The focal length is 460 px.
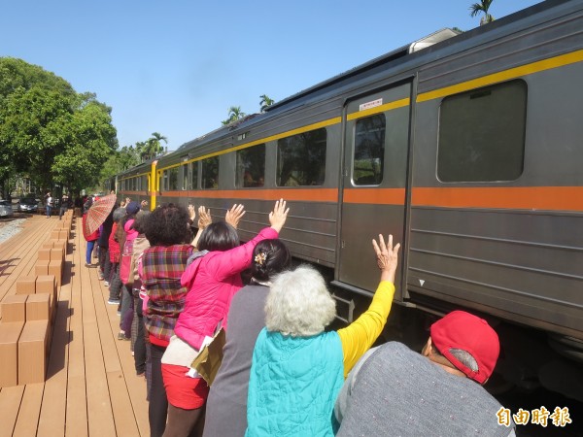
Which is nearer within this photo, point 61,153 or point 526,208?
point 526,208

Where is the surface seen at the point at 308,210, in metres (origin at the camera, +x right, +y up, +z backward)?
(0.21, 0.10, -5.52)

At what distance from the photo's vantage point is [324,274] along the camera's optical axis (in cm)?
556

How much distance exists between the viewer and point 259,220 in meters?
6.88

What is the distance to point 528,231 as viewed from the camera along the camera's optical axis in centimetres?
292

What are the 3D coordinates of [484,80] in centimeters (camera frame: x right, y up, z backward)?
(140, 100, -330)

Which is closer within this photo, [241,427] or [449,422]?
[449,422]

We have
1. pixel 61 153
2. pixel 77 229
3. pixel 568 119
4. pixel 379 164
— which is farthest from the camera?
pixel 61 153

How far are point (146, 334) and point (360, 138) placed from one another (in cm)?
280

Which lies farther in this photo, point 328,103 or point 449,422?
point 328,103

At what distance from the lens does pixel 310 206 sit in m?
5.48

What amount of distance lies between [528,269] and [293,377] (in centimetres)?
192

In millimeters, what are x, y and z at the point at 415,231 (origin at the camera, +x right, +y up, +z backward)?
(1038, -110, -3812)

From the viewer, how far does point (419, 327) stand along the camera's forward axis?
14.1 ft

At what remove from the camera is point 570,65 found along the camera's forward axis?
275cm

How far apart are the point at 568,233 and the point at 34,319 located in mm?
5160

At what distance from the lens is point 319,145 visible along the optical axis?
539cm

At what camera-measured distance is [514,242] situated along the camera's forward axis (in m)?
2.98

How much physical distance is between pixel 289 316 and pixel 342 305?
332 centimetres

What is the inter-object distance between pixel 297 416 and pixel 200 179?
362 inches

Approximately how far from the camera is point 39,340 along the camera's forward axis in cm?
425

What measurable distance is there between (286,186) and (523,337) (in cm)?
360

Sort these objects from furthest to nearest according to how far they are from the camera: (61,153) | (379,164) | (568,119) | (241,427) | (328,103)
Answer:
1. (61,153)
2. (328,103)
3. (379,164)
4. (568,119)
5. (241,427)
